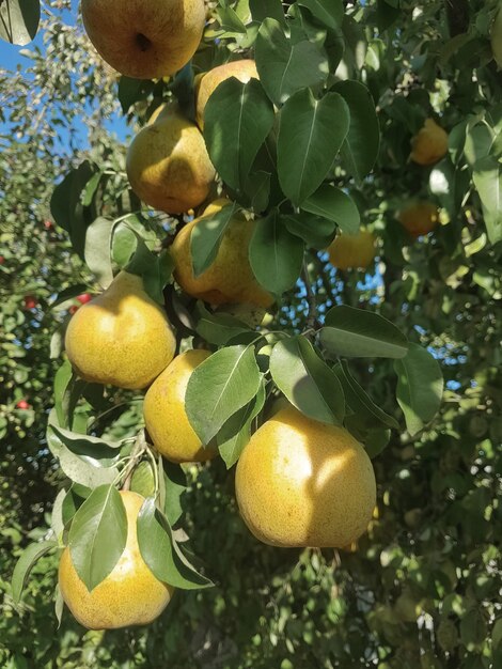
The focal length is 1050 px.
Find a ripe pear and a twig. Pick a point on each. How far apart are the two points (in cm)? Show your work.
Ripe pear: at (304, 483), depth ≈ 64.6 cm
Twig: at (310, 299), depth ≈ 71.2 cm
Difference in the image plane ≈ 11.5 cm
Depth difference = 71.2 - 64.6 = 6.6 cm
Straight-line distance = sqrt(difference in the image plane^2 + depth difference^2) = sqrt(11.5^2 + 6.6^2) = 13.3 cm
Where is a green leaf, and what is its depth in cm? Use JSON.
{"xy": [309, 141], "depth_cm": 63.8}
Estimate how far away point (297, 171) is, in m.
0.638
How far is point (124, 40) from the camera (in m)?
0.731
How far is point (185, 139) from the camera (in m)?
0.816
